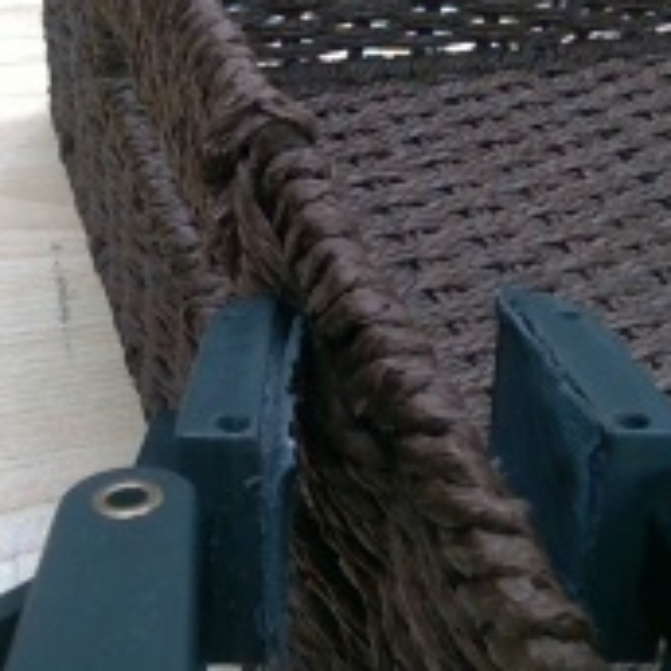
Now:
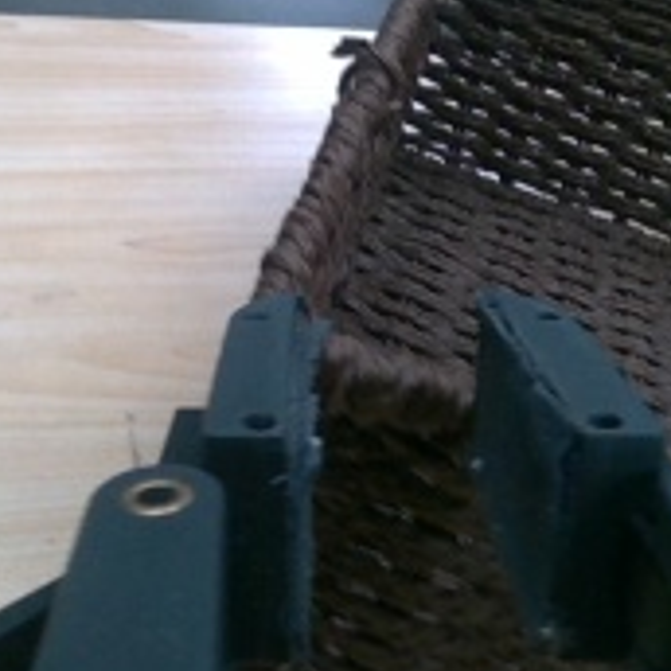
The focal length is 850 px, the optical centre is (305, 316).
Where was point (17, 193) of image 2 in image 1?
out of view
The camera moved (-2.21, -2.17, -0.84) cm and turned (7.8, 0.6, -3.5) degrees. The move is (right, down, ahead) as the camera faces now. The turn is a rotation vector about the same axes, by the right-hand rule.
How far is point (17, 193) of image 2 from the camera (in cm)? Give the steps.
Same point in image 1: out of view, so can't triangulate
Depth by eye ≈ 32.4 cm
